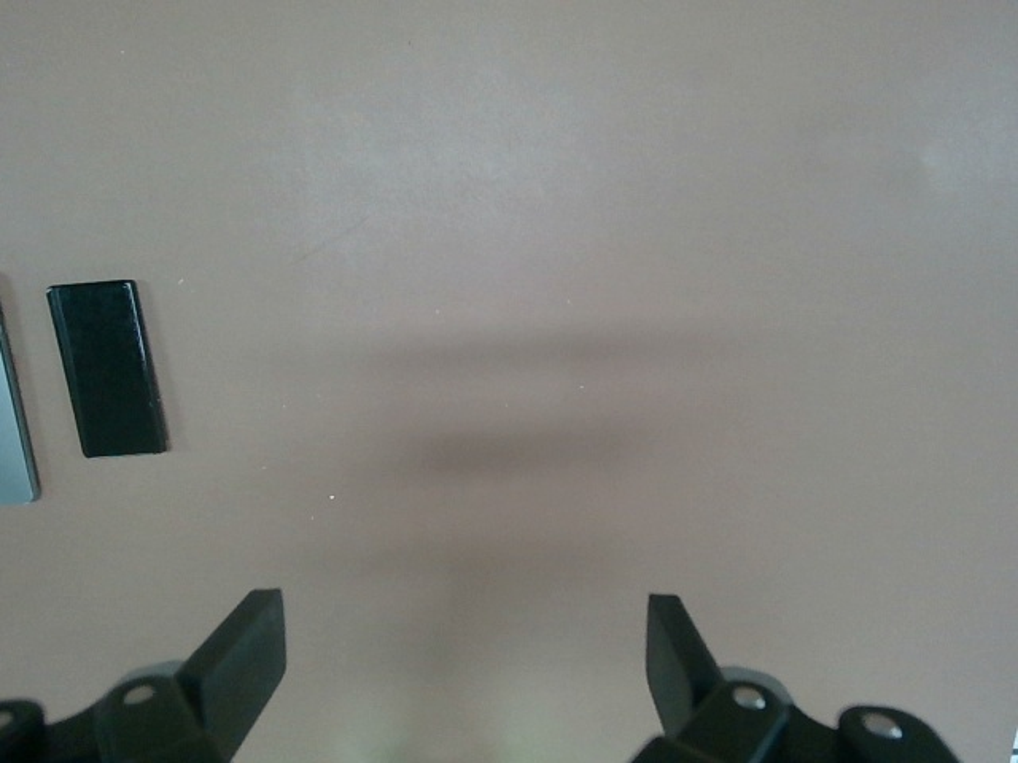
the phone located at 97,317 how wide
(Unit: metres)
0.077 m.
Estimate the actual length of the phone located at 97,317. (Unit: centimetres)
15.5 cm.
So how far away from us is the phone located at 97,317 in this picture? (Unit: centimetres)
53.5 cm.
